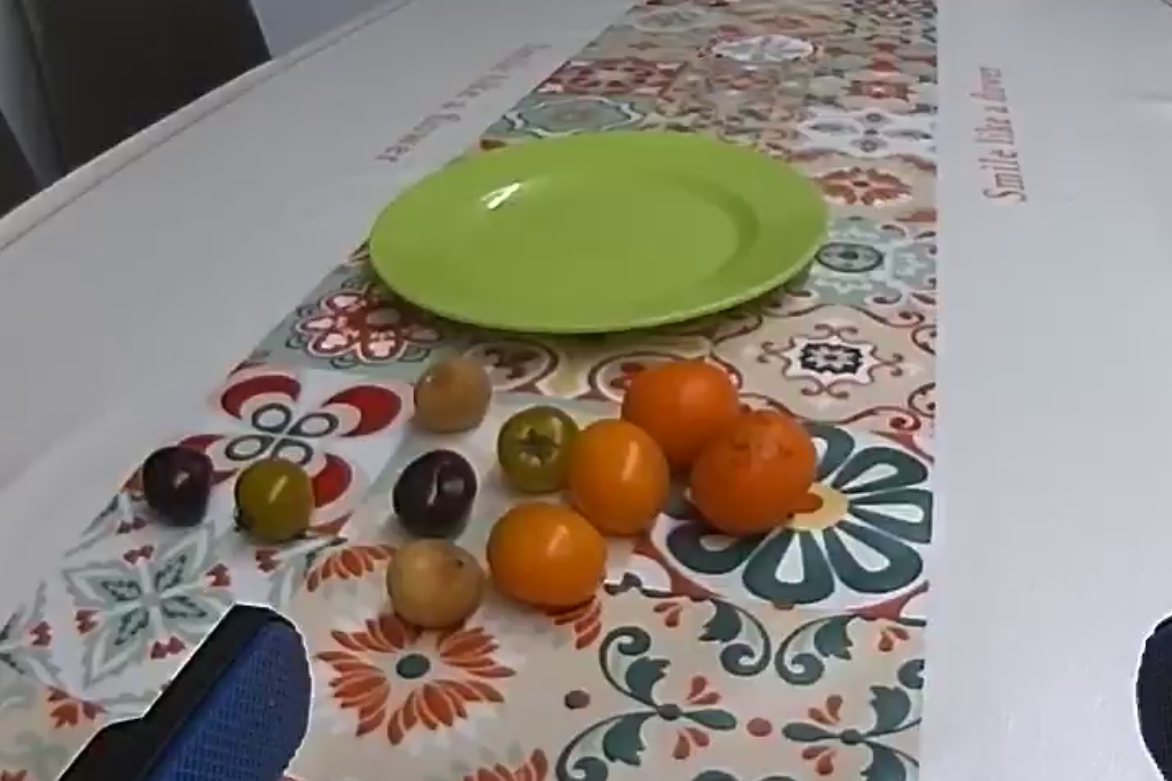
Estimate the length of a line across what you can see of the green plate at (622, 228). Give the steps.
Actual span: about 21.7 cm
Opposite edges: (372, 261), (823, 204)
Span in pixels = sqrt((823 - 372)^2 + (261 - 204)^2) = 455 px
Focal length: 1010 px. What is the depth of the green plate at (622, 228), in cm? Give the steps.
Distance = focal length * actual span / span in pixels = 1010 * 21.7 / 455 = 48.2 cm
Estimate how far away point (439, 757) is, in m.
0.24
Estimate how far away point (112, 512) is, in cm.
31.9
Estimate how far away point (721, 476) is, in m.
0.30
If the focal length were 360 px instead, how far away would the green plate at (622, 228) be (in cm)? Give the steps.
Distance = focal length * actual span / span in pixels = 360 * 21.7 / 455 = 17.2 cm
